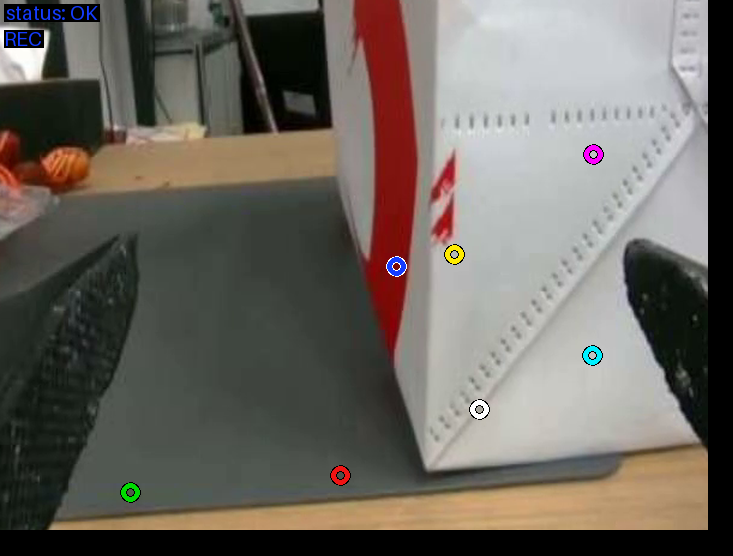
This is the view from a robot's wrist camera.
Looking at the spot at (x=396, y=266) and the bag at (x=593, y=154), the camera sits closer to the bag at (x=593, y=154).
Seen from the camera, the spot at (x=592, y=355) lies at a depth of 207 millimeters.
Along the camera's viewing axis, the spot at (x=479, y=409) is 206 millimeters out.
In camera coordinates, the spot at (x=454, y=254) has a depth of 191 millimeters.
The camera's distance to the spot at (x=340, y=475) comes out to 219 millimeters.
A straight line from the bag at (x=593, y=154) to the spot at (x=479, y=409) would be 75 millimeters long.
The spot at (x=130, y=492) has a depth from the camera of 216 millimeters.
